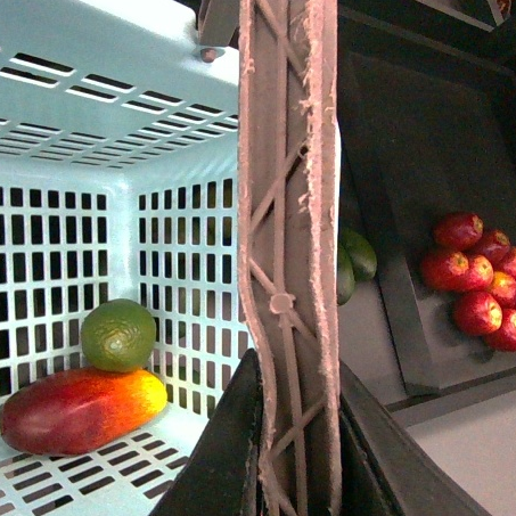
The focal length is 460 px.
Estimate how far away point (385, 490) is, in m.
0.062
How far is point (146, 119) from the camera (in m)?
0.246
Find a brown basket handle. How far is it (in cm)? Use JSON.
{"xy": [291, 224], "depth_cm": 7.5}
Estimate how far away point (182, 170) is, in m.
0.327
